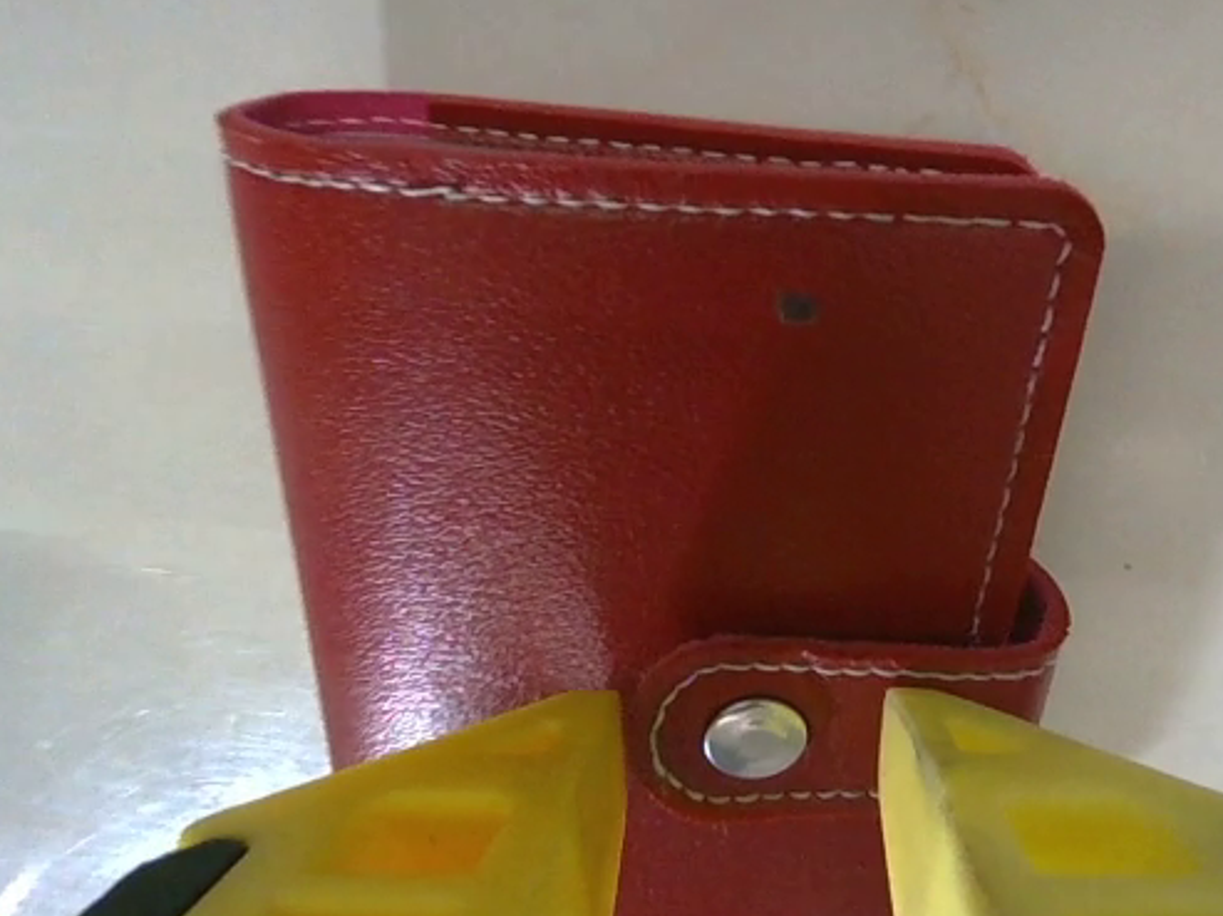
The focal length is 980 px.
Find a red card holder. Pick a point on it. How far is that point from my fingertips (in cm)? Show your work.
Where the fingertips would meet: pixel (755, 741), depth ≈ 9.4 cm
Red card holder: pixel (666, 410), depth ≈ 8.2 cm
Ahead = object depth - fingertip depth = 8.2 - 9.4 = -1.2 cm
Right of the fingertips ≈ -0.8 cm
Down from the fingertips ≈ -3.2 cm
Distance = √(ahead² + right² + down²) = √((-1.2)² + (-0.8)² + (-3.2)²) = 3.5 cm
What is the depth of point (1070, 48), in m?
0.083
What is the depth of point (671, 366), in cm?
8.0
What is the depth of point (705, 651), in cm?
8.7
